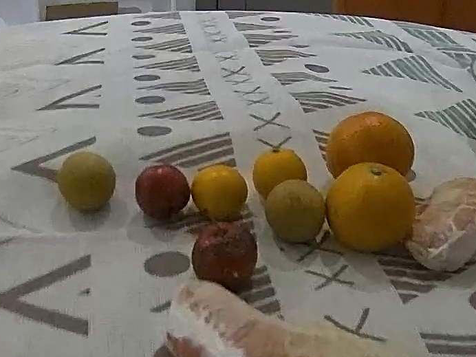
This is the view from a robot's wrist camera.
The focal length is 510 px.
How wide does the hand have to open to take the small red apple located at (x=163, y=192)? Roughly is fine. Spell it out.
Answer:
twenty-four millimetres
Please estimate how far the yellow-green fruit located at (x=87, y=177) lies from the small red apple located at (x=163, y=192). Roughly is fine. Spell it out.
Answer:
thirty-five millimetres
Give me the depth of the yellow-green fruit located at (x=87, y=177). Roughly is fine. Spell it out.
Answer:
two hundred twelve millimetres
